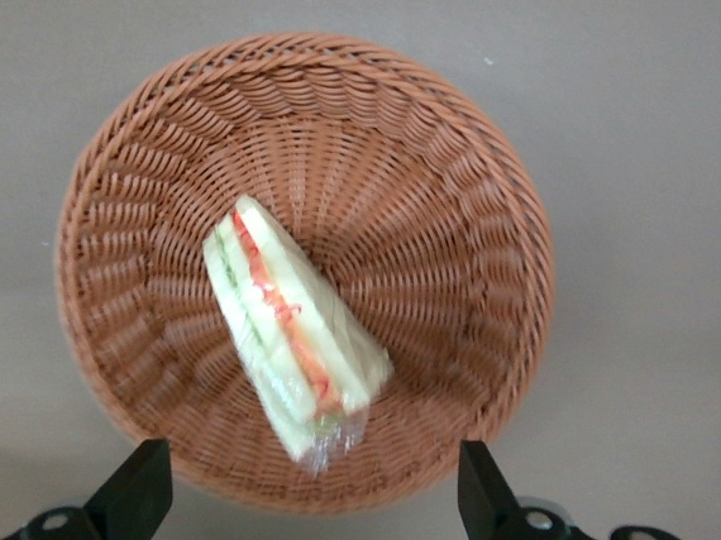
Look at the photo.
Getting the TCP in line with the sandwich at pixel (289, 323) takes 2.1 centimetres left and 2.1 centimetres up.
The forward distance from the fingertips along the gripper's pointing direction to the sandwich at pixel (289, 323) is 9.4 centimetres.
